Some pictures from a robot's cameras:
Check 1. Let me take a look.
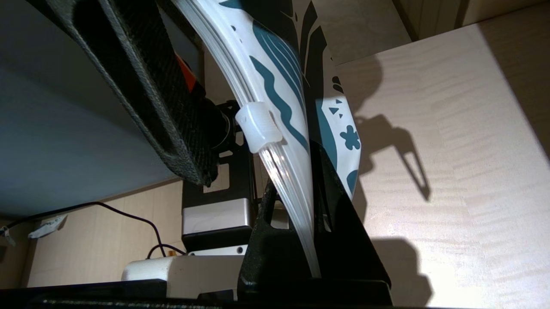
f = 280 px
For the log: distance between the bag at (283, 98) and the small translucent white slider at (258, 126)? 1.6 cm.
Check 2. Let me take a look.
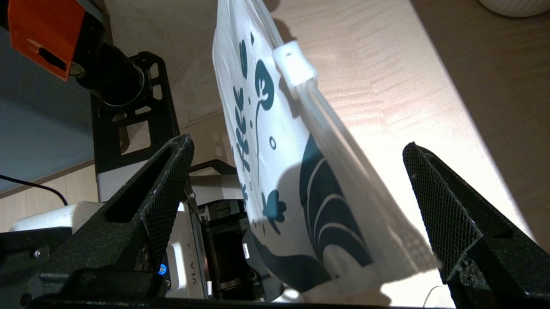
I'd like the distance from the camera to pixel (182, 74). 131.3 cm.
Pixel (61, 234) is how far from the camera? 21.4 cm.
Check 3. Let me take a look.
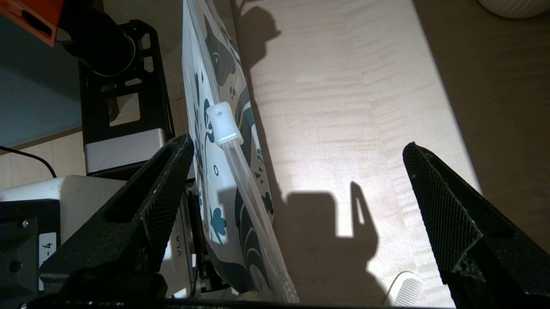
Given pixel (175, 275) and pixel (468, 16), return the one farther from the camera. Pixel (175, 275).
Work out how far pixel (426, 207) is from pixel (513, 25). 32.2 cm.
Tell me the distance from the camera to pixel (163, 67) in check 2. 54.6 cm.
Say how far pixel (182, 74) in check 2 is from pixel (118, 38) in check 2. 49.2 cm.
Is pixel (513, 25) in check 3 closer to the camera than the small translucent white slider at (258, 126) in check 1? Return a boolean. False
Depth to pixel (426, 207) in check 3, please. 9.9 cm.
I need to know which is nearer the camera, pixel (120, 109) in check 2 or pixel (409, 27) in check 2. Pixel (409, 27) in check 2.
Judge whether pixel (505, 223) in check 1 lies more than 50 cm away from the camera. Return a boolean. False
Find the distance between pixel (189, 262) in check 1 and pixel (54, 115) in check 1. 88.0 cm.
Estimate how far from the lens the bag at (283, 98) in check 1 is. 7.7 cm.
